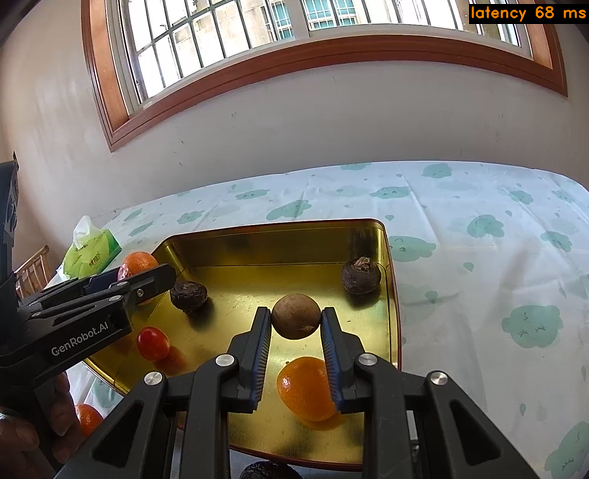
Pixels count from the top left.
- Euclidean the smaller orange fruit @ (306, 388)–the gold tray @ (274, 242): 14.6 centimetres
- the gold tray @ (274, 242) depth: 23.1 centimetres
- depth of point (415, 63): 38.2 centimetres
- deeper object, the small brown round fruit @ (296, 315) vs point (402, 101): point (402, 101)
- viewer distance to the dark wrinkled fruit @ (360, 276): 18.4 centimetres
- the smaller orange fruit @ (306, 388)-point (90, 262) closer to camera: the smaller orange fruit @ (306, 388)
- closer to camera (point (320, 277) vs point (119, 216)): point (320, 277)
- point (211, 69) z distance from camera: 55.8 centimetres
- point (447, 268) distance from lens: 19.1 centimetres
